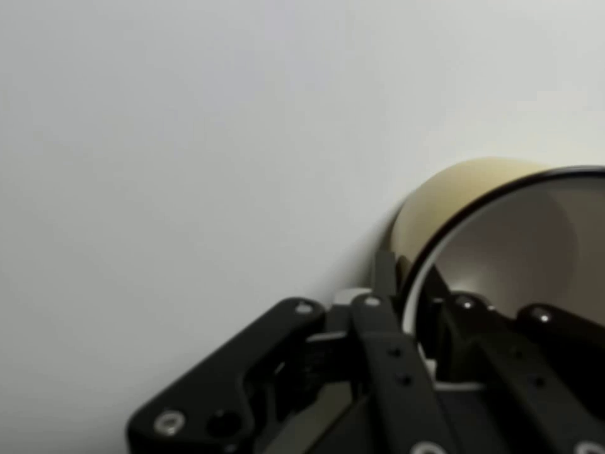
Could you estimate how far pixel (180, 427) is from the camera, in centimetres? 8.4 centimetres
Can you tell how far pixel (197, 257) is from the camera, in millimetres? 226 millimetres
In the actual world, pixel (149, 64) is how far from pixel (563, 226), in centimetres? 18.8 centimetres
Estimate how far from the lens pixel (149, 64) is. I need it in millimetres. 204 millimetres
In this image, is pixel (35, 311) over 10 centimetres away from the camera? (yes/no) yes
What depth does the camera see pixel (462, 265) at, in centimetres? 21.2 centimetres
